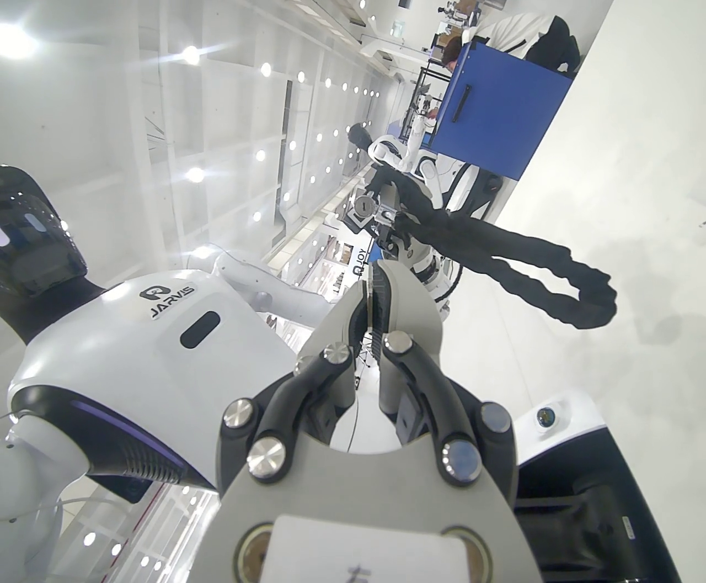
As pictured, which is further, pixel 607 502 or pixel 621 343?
pixel 607 502

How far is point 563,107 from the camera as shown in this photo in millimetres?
584

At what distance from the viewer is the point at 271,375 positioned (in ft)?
1.374

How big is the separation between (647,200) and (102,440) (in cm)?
71.1

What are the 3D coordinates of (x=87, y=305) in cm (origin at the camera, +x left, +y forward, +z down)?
(38.8, 34.8, 3.6)

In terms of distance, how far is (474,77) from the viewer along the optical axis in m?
1.072

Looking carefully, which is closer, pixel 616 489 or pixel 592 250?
pixel 592 250

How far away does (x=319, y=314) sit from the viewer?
2.105ft

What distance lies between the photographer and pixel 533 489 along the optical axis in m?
0.638

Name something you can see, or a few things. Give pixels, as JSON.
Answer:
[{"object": "lock", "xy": [364, 208]}]

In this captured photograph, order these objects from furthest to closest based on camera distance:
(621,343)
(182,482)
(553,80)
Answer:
(553,80)
(182,482)
(621,343)

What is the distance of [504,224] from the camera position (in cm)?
66.5

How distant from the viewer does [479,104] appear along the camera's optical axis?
3.668 ft

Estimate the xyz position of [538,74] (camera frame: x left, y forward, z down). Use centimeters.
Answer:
(-69.8, 98.8, -80.3)

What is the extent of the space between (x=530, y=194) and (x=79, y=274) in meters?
0.910

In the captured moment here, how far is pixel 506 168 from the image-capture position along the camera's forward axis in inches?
48.10

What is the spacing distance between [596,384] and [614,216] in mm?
225

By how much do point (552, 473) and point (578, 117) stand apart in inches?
31.37
